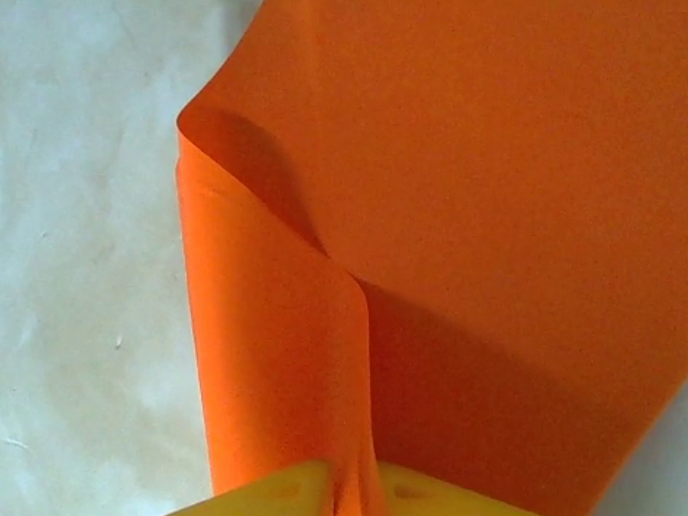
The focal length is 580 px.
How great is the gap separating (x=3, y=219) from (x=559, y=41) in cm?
13.6

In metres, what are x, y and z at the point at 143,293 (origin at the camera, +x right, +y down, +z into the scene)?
(-0.042, 0.008, 0.122)

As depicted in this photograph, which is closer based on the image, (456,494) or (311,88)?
(456,494)

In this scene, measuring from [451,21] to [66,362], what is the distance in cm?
10.8

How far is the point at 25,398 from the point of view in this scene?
5.32 inches

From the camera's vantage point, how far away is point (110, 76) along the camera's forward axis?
13.5 cm

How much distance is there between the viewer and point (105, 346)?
0.410 feet

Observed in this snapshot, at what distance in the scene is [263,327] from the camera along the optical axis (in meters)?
0.104

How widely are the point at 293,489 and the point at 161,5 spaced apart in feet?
0.353

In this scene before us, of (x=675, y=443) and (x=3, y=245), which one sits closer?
(x=675, y=443)

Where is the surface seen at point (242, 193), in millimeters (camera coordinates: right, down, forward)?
(-19, -12, 111)

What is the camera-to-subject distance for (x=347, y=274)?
0.098m

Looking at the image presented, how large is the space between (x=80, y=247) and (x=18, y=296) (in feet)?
0.080

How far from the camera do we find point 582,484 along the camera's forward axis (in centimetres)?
7.8

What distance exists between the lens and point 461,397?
0.087m

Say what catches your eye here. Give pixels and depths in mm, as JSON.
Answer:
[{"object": "pale marbled table", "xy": [31, 209], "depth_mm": 142}]

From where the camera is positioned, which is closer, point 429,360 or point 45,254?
point 429,360

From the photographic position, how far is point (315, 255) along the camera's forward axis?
10.1 cm
